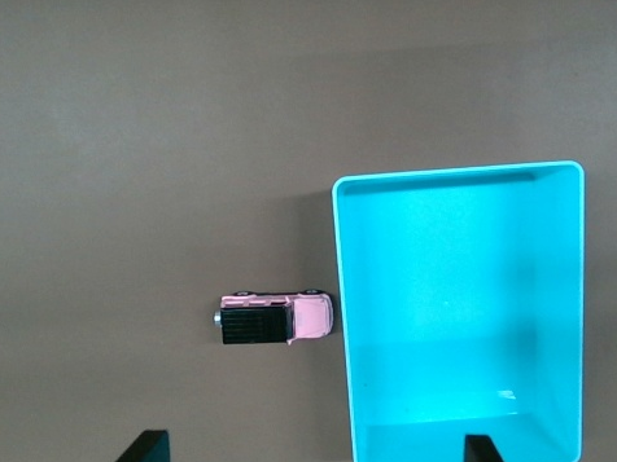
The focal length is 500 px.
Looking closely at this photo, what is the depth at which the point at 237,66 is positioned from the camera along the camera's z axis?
1.888 feet

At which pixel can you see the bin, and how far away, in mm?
(455, 172), 482 mm

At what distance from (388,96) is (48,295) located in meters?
0.46

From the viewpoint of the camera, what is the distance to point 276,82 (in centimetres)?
57.4

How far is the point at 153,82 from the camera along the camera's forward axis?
0.58 meters

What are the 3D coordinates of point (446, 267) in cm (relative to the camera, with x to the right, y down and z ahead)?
(16.4, 4.3, 58.0)

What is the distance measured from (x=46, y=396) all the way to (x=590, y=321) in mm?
674

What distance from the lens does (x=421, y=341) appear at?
592mm

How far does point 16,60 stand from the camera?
592 millimetres

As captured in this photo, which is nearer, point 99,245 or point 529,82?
point 529,82

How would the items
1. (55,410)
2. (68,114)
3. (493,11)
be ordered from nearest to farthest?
(493,11) → (68,114) → (55,410)

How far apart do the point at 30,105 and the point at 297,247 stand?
337mm

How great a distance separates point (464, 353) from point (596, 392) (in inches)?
7.00

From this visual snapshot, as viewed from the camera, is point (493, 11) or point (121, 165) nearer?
point (493, 11)

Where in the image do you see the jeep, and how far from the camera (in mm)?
(274,320), 552 mm

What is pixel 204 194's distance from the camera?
1.947 ft

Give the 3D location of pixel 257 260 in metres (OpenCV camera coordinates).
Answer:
(-0.059, 0.036, 0.598)

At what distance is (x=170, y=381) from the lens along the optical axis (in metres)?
0.62

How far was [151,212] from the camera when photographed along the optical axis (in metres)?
0.60
